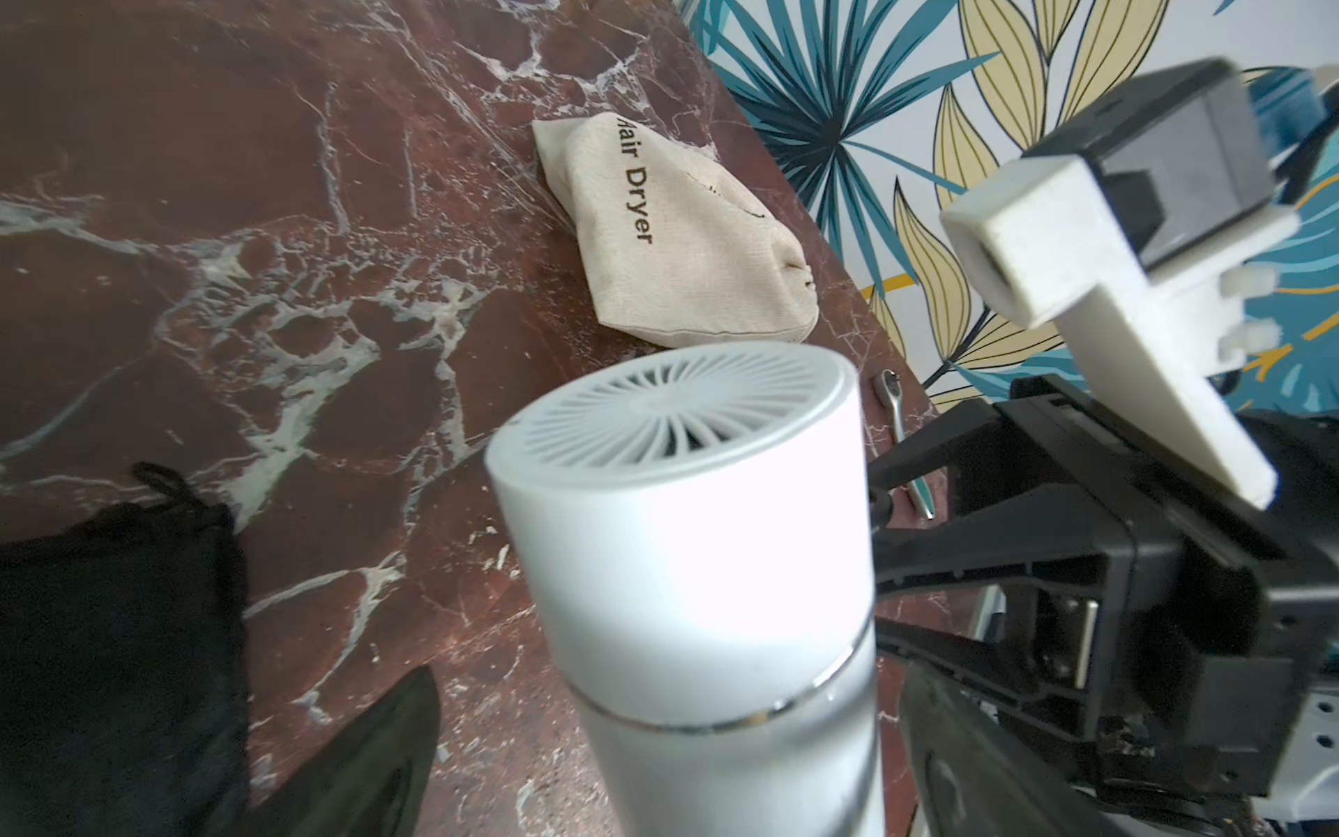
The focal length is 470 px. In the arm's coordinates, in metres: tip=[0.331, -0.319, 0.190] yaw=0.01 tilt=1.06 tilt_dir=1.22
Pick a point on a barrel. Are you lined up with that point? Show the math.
Barrel: pixel (689, 543)
Where the gripper would land if lowered vertically: (669, 681)
Offset right in the image: about -0.022 m, after correcting for the viewing angle (in raw pixels, the point is right of the landing spot)
Offset up in the image: about 0.014 m
Image right, in the arm's axes = (cos(yaw), sin(yaw)) = (cos(0.01), sin(0.01)) = (1.000, 0.010)
Image up, in the arm's axes = (-sin(yaw), cos(yaw)) = (-0.010, 1.000)
Move = offset right * image right + offset up * image up = -0.022 * (1.000, 0.010) + 0.014 * (-0.010, 1.000) = (-0.022, 0.014) m
Goal = tip + move = (0.331, -0.319) + (-0.022, 0.014) = (0.309, -0.305) m
Distance to move = sqrt((-0.022)^2 + 0.014^2) = 0.026 m
Lined up (within 0.02 m)? 0.026 >= 0.02, so no
